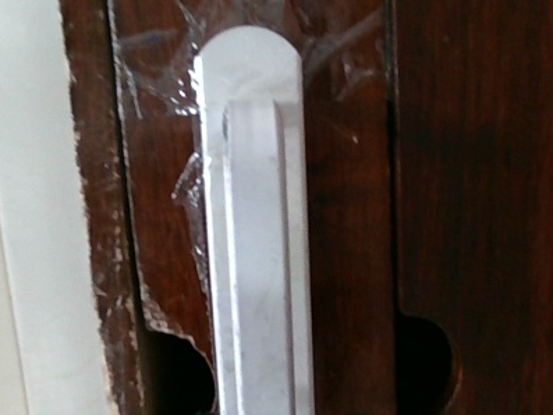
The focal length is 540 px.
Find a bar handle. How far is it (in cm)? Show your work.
Pixel: (259, 291)
Edge pixels: (210, 299), (309, 296)
Apparent size = √((309 - 210)² + (299 - 296)²) = 99 px
Real size ≈ 2.8 cm
Depth = focal length × real size / apparent size = 540 × 2.8 / 99 = 15.3 cm
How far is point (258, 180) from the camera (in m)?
0.140
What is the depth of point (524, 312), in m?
0.180
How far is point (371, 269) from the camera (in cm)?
17.2
